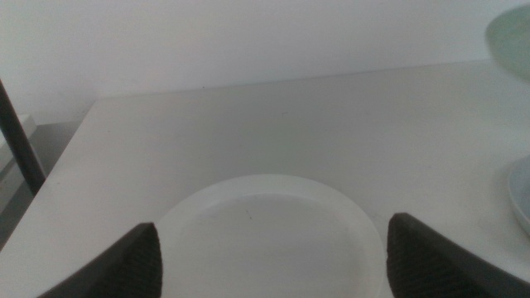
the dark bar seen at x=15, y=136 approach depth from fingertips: 27.6 cm
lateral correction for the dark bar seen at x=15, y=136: left
